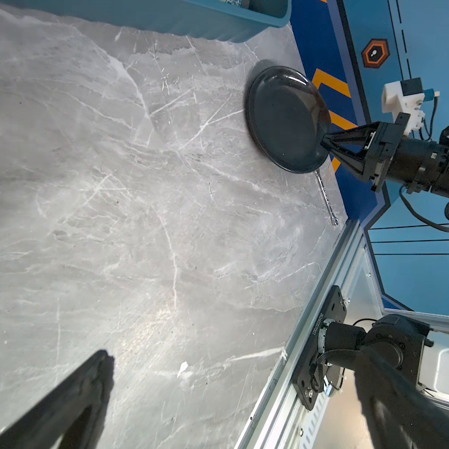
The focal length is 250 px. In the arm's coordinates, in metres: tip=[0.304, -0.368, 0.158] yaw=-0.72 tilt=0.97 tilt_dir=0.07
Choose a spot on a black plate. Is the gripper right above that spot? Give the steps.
Black plate: pixel (287, 111)
Spot straight below the gripper: (97, 315)
Offset right in the picture ≈ 0.256 m
Offset up in the picture ≈ 0.262 m
Picture right, in the arm's axes = (cos(yaw), sin(yaw)) = (cos(-0.72), sin(-0.72)) = (0.752, -0.659)
Picture up, in the arm's axes = (-sin(yaw), cos(yaw)) = (0.659, 0.752)
Move = offset right · picture right + offset up · picture up = 0.256 · (0.752, -0.659) + 0.262 · (0.659, 0.752) = (0.365, 0.028) m
Target = tip + move = (0.304, -0.368) + (0.365, 0.028) = (0.669, -0.340) m
Length of the move = √(0.365² + 0.028²) = 0.366 m
Lined up (within 0.02 m)? 0.366 ≥ 0.02, so no
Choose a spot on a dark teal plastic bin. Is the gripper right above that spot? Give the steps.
Dark teal plastic bin: pixel (210, 19)
Spot straight below the gripper: (97, 315)
Offset right in the picture ≈ 0.059 m
Offset up in the picture ≈ 0.246 m
Picture right, in the arm's axes = (cos(yaw), sin(yaw)) = (cos(-0.72), sin(-0.72)) = (0.752, -0.659)
Picture up, in the arm's axes = (-sin(yaw), cos(yaw)) = (0.659, 0.752)
Move = offset right · picture right + offset up · picture up = 0.059 · (0.752, -0.659) + 0.246 · (0.659, 0.752) = (0.206, 0.146) m
Target = tip + move = (0.304, -0.368) + (0.206, 0.146) = (0.510, -0.222) m
Length of the move = √(0.206² + 0.146²) = 0.252 m
Lined up (within 0.02 m)? 0.252 ≥ 0.02, so no
